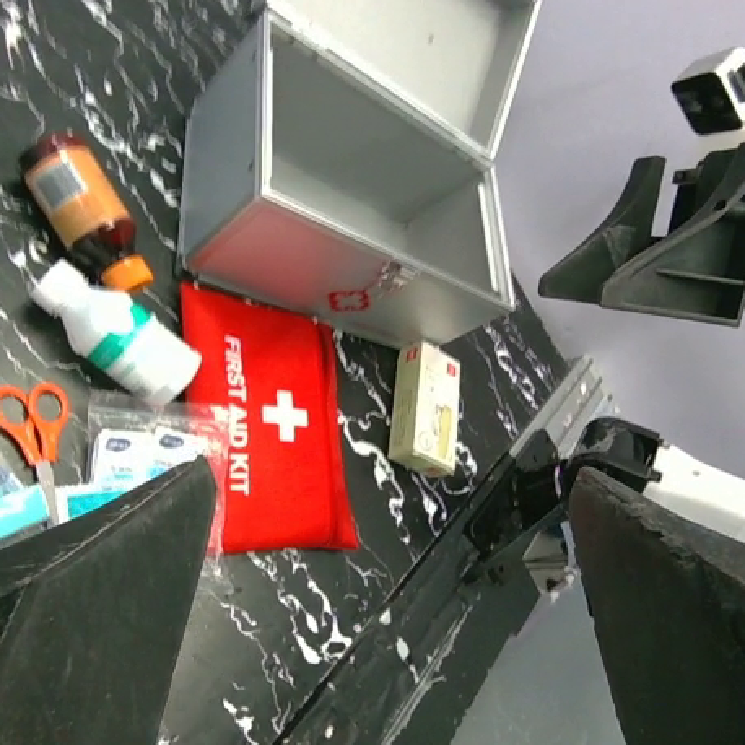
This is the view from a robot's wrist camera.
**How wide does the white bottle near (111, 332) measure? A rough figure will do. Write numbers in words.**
forty-three millimetres

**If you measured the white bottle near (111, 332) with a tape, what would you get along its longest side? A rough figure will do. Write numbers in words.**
one hundred millimetres

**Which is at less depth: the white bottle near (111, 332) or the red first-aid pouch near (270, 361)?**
the white bottle

